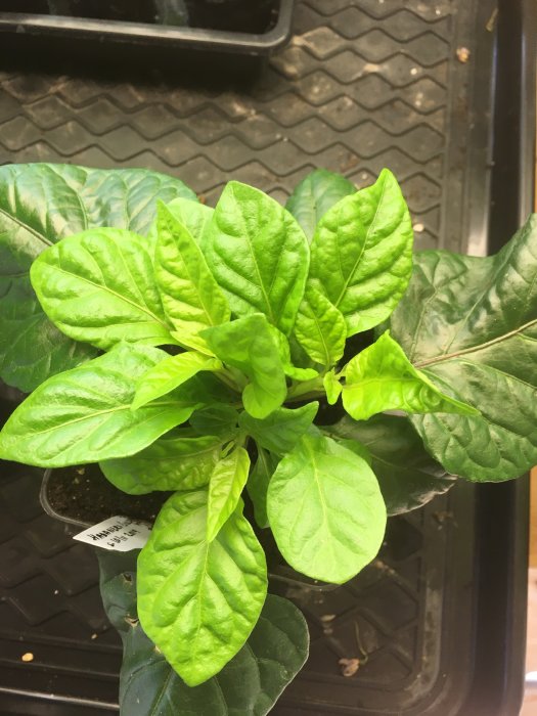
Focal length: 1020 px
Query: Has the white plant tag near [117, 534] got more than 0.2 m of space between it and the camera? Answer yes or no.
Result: Yes
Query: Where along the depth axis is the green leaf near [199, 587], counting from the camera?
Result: Roughly 0.382 m.
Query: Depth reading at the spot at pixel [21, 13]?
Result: About 0.605 m.
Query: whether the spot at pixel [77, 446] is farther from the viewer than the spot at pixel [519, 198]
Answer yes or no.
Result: No
